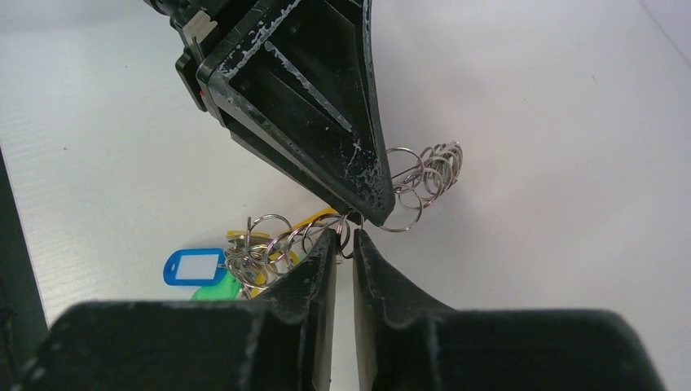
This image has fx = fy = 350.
In real life, the blue tag is about 4 cm long.
Measured from the camera, the blue tag is 22 cm away.
The blue tag measures 2 cm across.
